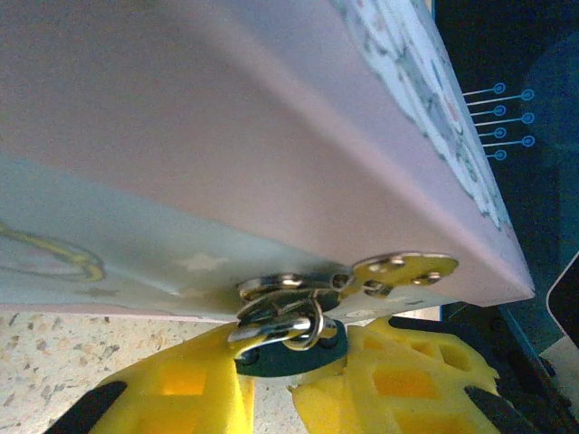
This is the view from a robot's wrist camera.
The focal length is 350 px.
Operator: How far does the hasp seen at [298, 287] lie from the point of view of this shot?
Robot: 0.071 m.
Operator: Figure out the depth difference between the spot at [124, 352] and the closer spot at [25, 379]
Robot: 0.025 m.
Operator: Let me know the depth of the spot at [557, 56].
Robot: 0.539 m.
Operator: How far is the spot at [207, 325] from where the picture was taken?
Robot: 0.160 m.
